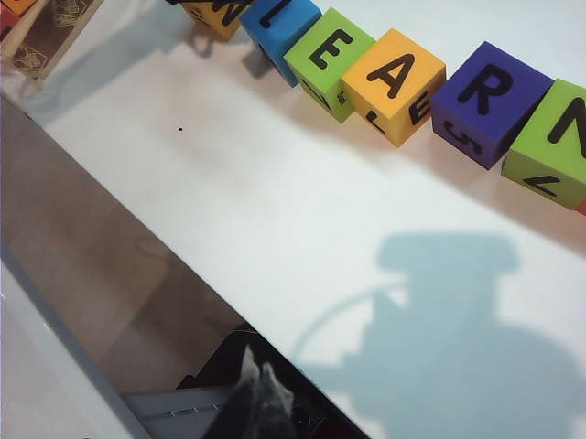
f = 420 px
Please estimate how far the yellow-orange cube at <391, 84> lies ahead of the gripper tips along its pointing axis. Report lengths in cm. Roughly 22.6 centimetres.
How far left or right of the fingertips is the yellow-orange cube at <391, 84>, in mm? Right: 67 millimetres.
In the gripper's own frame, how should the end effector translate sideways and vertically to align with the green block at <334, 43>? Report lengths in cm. Right: 3.0 centimetres, then up: 3.1 centimetres.
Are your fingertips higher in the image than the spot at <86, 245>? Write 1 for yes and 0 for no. 0.
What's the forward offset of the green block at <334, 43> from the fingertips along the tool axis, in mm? Roughly 264 millimetres.
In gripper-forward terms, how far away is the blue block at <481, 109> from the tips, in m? Roughly 0.195 metres.
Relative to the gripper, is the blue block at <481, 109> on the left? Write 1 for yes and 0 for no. 0
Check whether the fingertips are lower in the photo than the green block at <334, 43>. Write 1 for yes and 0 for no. 1.
